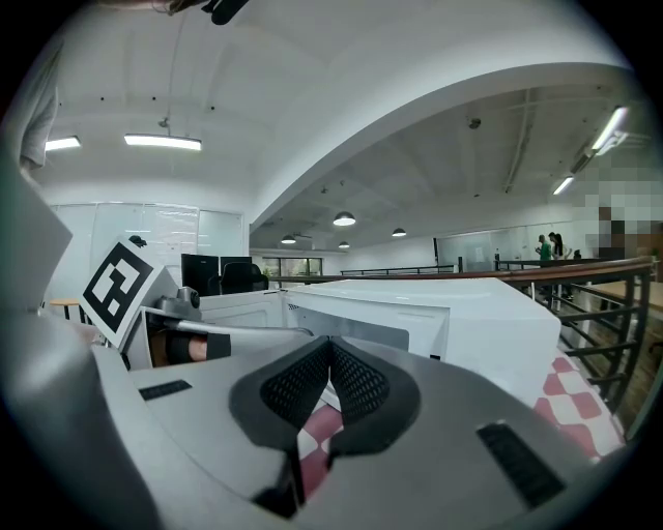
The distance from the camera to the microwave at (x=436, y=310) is 0.14 m.
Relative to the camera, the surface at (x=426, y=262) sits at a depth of 5.05 m.
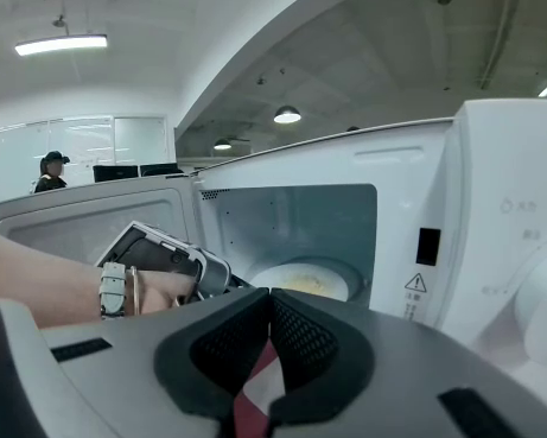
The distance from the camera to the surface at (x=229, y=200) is 0.36 m.
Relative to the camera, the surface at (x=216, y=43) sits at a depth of 1.44 m.
